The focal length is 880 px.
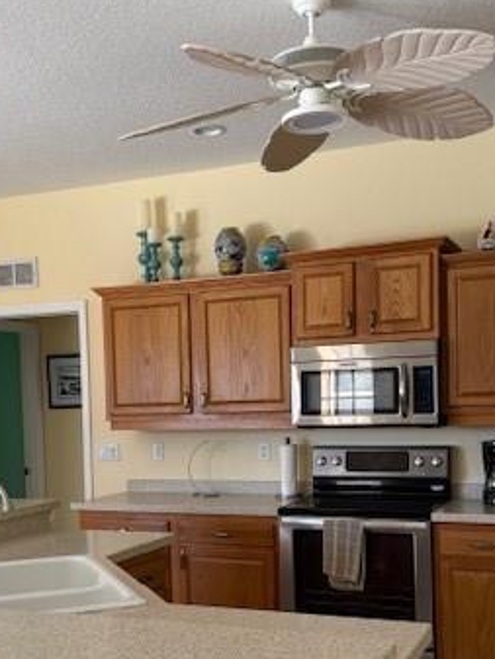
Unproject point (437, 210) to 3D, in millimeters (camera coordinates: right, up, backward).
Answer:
(978, 605, -4654)

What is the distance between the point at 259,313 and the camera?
15.3 ft

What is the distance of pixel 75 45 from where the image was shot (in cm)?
330

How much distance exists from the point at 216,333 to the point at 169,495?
1.02 metres

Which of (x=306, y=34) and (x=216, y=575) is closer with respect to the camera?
(x=306, y=34)

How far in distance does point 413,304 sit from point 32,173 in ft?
7.54

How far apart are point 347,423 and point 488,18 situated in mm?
1977

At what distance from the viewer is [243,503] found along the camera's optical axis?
14.8ft

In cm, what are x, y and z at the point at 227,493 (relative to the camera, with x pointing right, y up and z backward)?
(-11, -94, -495)

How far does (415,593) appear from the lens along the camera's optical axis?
3.94m

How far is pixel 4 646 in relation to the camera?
1.39 meters

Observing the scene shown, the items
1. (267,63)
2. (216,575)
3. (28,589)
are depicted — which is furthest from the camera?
(216,575)

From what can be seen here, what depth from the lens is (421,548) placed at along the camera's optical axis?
155 inches

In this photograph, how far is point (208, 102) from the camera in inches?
156

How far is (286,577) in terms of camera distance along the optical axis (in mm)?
4173

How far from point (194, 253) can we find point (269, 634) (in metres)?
3.88

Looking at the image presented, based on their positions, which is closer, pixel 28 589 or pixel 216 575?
pixel 28 589

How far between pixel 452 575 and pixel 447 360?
1.03 metres

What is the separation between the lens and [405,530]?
397 cm

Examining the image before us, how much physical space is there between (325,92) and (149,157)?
7.78 ft

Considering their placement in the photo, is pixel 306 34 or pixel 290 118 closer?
pixel 290 118

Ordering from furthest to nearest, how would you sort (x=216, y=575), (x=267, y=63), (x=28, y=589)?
(x=216, y=575) → (x=28, y=589) → (x=267, y=63)

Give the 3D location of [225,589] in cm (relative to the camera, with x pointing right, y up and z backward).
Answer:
(-11, -132, -435)
